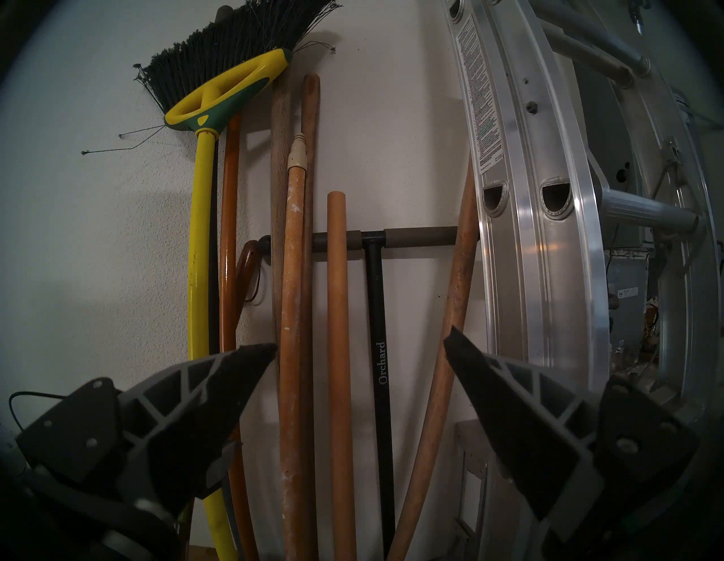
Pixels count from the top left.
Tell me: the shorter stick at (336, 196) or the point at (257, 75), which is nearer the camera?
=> the point at (257, 75)
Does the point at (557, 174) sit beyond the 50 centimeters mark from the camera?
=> nope
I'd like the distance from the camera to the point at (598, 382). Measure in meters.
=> 0.196 meters
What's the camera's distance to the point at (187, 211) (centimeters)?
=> 46.2 centimeters
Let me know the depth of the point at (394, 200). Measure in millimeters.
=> 521 millimeters
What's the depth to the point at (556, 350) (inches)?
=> 9.4 inches
